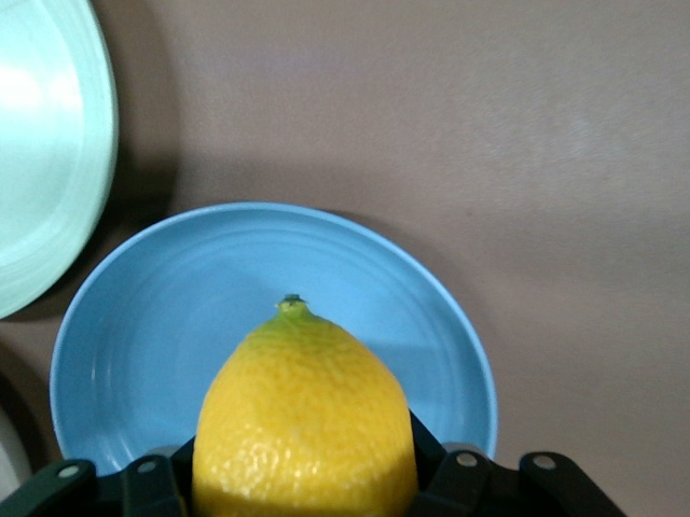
**Question:** Does the mint-green plate at <50, 139> lie beyond 9 centimetres of the camera?
**Answer:** Yes

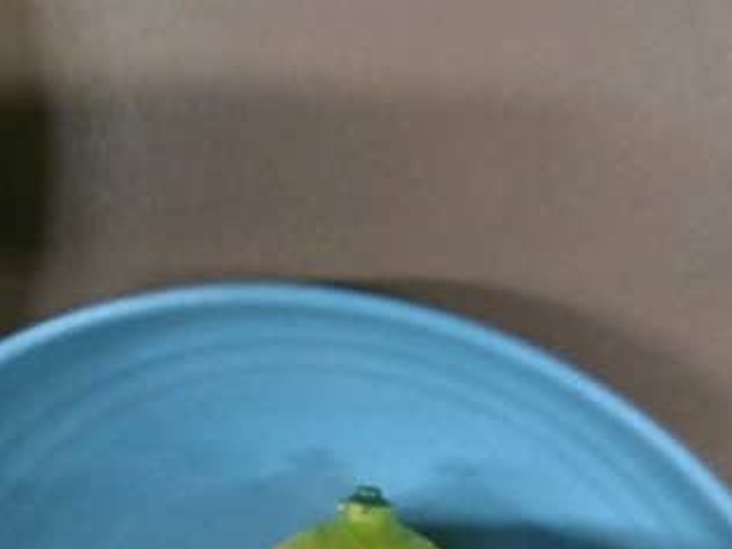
**Question:** Does the spot at pixel <501, 484> lie beyond 38 centimetres of the camera?
**Answer:** No

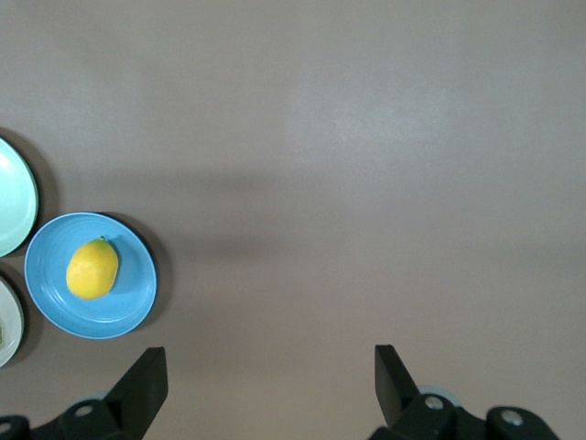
**Question:** Does the yellow lemon at <92, 269> lie beyond 100 centimetres of the camera?
**Answer:** No

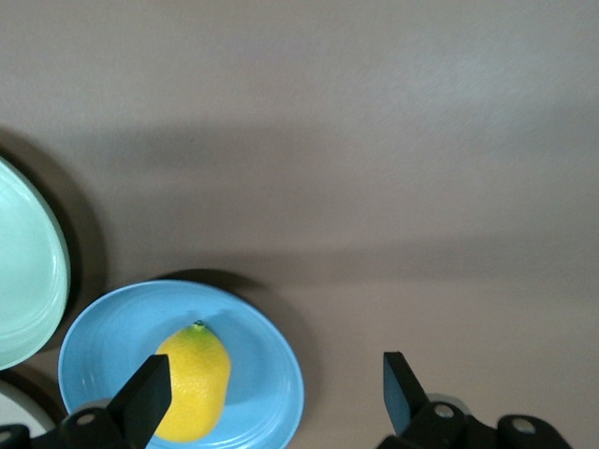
**Question:** Does the blue plate at <271, 384> lie beyond 49 centimetres of the camera?
**Answer:** No

